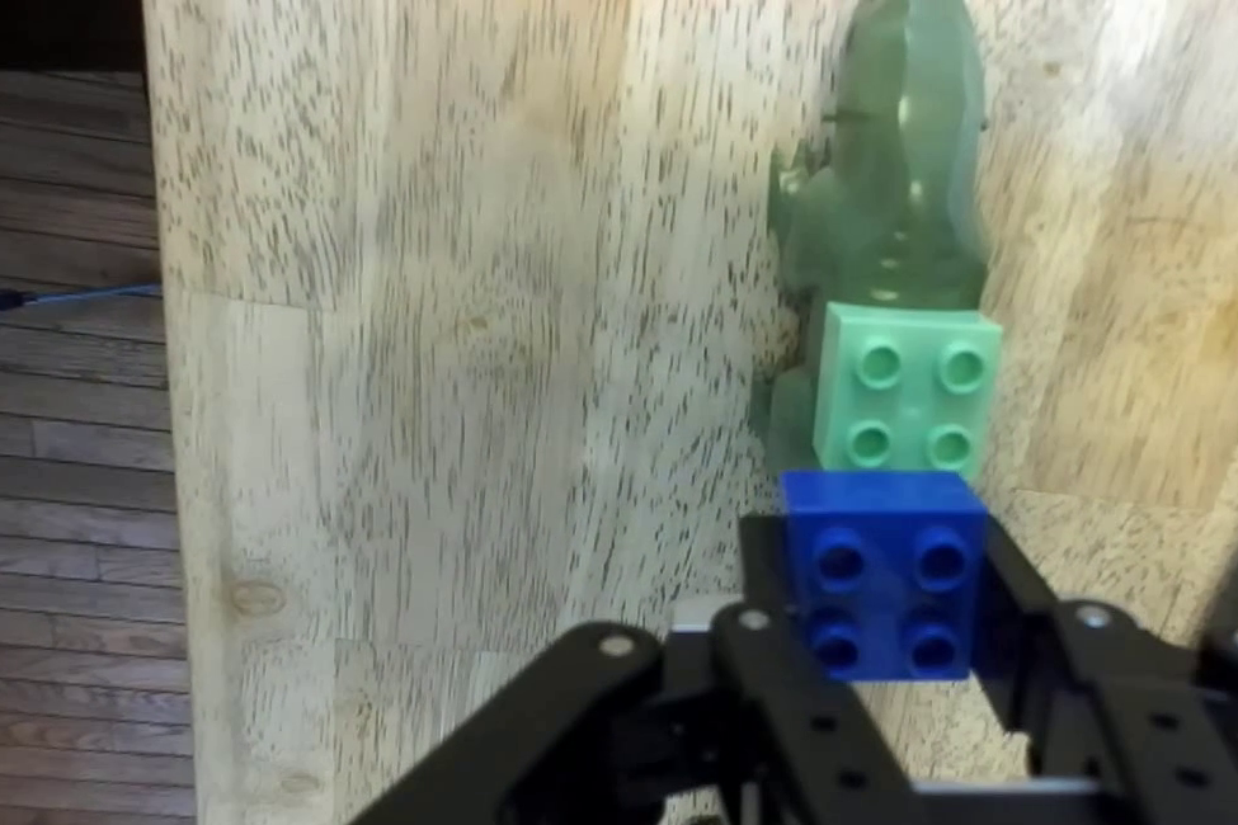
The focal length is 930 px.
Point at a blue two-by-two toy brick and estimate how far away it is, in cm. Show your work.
Location: (888, 583)
Edges: (884, 471), (887, 680)
Size in pixels = sqrt((887 - 884)**2 + (680 - 471)**2) = 209 px
Physical size ~ 3.7 cm
Depth = focal length * physical size / size in pixels = 930 * 3.7 / 209 = 16.5 cm
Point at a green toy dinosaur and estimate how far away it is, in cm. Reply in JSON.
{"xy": [908, 189], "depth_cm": 18.7}
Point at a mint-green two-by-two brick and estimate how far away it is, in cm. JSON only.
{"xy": [908, 389], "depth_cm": 18.2}
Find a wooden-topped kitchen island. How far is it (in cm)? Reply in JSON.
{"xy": [456, 380], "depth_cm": 24.6}
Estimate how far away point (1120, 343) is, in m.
0.261
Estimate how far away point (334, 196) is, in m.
0.225
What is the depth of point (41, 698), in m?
1.338
